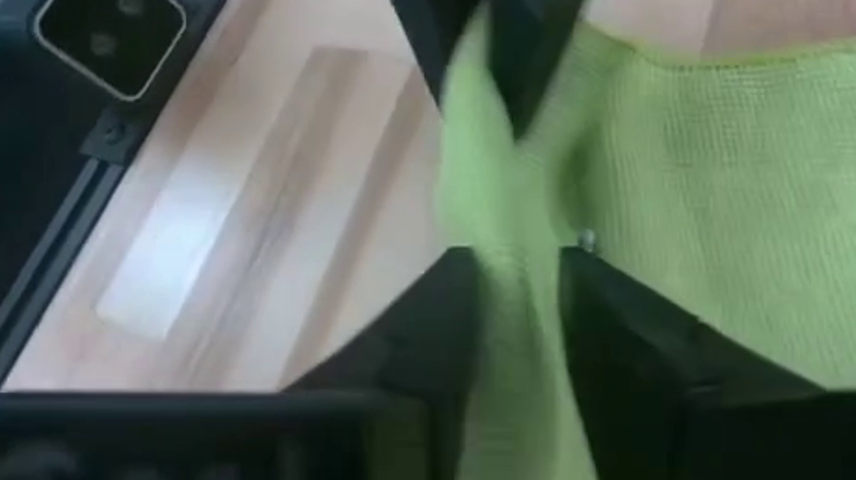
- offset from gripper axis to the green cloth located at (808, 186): Right 7 cm / up 0 cm
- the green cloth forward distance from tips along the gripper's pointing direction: 4 cm
